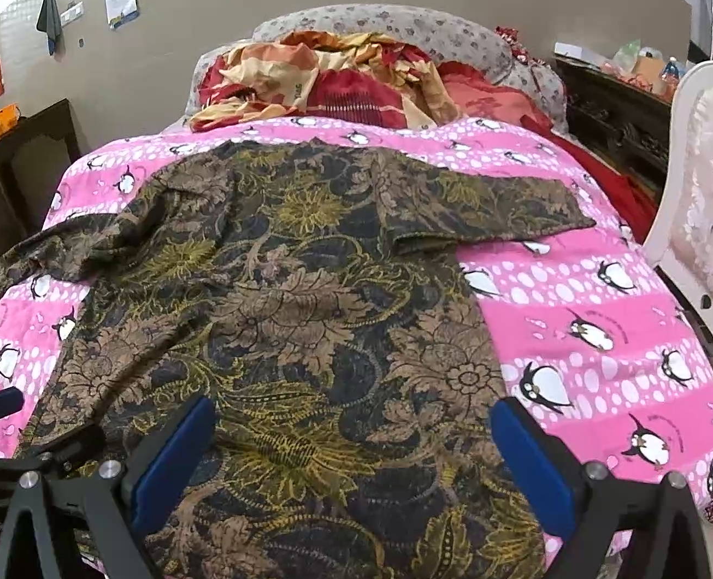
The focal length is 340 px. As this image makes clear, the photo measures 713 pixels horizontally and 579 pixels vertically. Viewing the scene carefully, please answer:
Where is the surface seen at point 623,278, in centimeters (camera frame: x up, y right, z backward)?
(1.7, 33.0, -31.7)

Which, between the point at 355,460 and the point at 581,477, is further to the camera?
the point at 355,460

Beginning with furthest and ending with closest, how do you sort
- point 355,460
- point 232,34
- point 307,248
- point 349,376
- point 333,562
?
point 232,34 → point 307,248 → point 349,376 → point 355,460 → point 333,562

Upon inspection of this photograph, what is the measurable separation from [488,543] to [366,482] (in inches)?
3.59

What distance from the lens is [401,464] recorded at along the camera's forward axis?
197 mm

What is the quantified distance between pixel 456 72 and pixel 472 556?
116.6cm

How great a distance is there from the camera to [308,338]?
10.90 inches

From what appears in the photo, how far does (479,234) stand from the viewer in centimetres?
37.0

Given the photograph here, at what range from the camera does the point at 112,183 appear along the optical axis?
1.425 ft

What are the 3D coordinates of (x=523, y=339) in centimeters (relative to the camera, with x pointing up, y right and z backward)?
(-4.4, 15.1, -27.5)

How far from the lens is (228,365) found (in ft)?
0.831

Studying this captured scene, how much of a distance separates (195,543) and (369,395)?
6.36 inches

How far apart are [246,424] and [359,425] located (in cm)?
8.0

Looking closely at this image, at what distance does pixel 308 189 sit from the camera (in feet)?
1.356

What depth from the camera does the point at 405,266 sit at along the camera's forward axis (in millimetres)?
341

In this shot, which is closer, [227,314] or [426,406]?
[426,406]

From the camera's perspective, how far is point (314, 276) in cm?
33.0

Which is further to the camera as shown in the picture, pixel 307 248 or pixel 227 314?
pixel 307 248

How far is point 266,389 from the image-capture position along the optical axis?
0.238 metres

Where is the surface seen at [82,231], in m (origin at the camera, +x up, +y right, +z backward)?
(0.096, -0.426, -0.388)

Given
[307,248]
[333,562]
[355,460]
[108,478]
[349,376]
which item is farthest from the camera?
[307,248]

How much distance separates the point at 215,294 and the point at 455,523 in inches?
11.31

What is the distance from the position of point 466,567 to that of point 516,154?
0.584 metres
